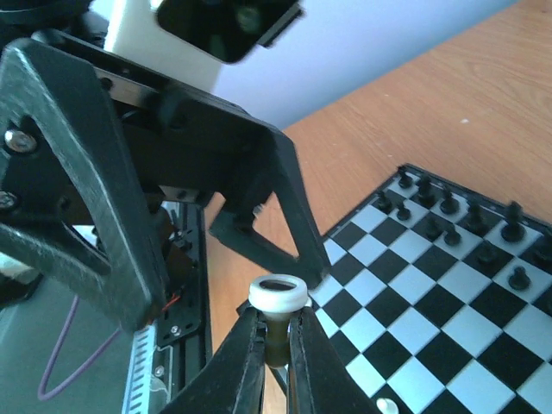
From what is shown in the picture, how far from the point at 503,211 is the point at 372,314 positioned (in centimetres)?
16.4

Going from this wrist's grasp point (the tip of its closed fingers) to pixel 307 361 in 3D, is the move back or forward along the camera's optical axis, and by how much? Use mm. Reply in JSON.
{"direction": "back", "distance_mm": 34}

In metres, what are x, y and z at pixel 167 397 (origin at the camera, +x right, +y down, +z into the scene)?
(-0.123, 0.219, 0.381)

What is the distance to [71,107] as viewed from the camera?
88 mm

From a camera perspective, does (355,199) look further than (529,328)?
Yes

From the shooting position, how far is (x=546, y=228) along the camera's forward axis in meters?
0.301

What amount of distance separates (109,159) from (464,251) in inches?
12.86

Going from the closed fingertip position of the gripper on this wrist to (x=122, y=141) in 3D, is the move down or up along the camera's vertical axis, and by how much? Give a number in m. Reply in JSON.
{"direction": "up", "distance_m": 0.051}

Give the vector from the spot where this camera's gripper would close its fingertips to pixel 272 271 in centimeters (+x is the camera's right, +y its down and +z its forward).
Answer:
(-0.3, -0.2, 6.1)

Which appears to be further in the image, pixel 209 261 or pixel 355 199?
pixel 209 261

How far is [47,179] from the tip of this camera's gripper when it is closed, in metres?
0.085

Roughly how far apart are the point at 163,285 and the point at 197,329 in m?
0.370

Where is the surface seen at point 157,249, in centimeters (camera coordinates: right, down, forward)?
(-3.0, 1.1, 8.5)

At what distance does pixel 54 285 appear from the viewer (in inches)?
26.69

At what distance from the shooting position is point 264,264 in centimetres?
16.0

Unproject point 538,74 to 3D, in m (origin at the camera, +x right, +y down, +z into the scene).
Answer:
(0.355, -0.176, 0.450)

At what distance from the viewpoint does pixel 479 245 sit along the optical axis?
31.6 cm

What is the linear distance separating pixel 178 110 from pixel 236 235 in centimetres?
7.0

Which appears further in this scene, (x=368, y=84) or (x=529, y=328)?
(x=368, y=84)

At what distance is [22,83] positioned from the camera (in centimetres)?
9.0

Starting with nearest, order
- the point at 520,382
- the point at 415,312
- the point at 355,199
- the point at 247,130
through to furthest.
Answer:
the point at 247,130, the point at 520,382, the point at 415,312, the point at 355,199

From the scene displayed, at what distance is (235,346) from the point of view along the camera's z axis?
6.7 centimetres

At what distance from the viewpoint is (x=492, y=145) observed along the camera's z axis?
1.336 ft

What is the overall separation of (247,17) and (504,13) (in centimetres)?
66.8

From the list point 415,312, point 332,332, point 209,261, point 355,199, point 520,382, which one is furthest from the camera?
point 209,261

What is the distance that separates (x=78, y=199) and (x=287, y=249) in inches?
13.31

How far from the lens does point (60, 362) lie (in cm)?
51.2
